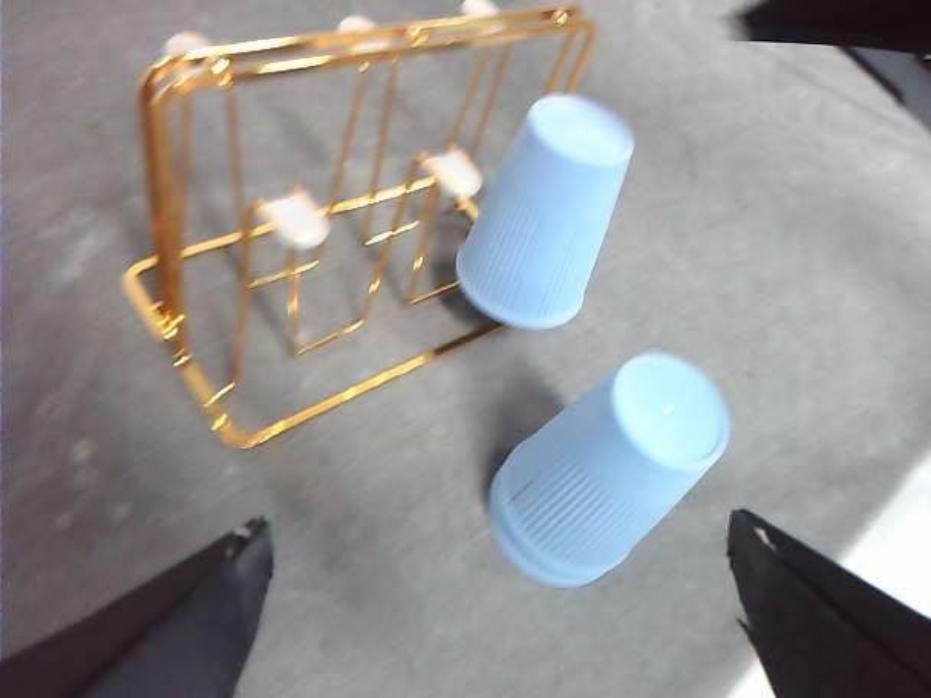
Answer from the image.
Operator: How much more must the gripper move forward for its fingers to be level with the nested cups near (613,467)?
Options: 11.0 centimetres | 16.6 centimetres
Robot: 16.6 centimetres
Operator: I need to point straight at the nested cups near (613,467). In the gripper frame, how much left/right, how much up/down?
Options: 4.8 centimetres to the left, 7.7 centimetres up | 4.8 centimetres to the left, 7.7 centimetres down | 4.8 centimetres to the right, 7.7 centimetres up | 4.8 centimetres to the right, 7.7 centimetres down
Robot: 4.8 centimetres to the right, 7.7 centimetres down
